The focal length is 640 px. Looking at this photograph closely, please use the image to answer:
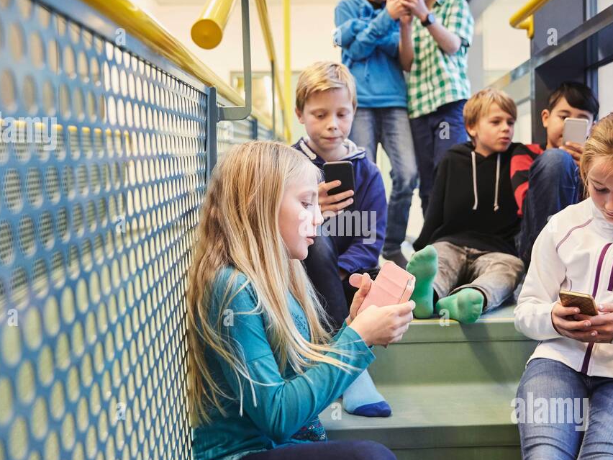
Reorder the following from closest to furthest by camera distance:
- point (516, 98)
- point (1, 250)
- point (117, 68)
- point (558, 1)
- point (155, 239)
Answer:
point (1, 250) < point (117, 68) < point (155, 239) < point (558, 1) < point (516, 98)

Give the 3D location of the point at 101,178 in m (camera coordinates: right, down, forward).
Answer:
(-0.23, -0.06, 0.72)

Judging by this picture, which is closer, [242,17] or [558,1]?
[242,17]

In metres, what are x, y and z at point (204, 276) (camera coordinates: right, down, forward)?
(-0.16, 0.07, 0.99)

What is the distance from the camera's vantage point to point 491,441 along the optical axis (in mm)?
1290

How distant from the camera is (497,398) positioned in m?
1.42

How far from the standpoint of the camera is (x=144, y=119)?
0.88 meters

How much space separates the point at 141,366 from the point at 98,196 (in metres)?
0.25

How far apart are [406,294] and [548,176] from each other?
639 mm

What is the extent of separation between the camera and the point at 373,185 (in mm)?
1814

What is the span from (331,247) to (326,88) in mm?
433

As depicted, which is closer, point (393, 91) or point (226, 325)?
point (226, 325)

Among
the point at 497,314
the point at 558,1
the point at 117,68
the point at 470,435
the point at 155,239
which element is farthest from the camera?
the point at 558,1

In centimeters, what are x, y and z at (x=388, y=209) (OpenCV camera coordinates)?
(35, -9, 266)

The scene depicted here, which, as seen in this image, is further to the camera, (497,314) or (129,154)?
(497,314)

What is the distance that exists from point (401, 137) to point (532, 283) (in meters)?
1.45

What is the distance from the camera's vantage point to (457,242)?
1.93 m

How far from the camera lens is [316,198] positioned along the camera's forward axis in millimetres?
1108

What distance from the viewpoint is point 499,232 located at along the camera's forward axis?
1.89 m

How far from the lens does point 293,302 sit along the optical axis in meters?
1.10

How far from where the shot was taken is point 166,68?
1005 millimetres

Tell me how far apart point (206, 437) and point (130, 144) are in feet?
1.57

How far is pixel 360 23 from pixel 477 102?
76 cm
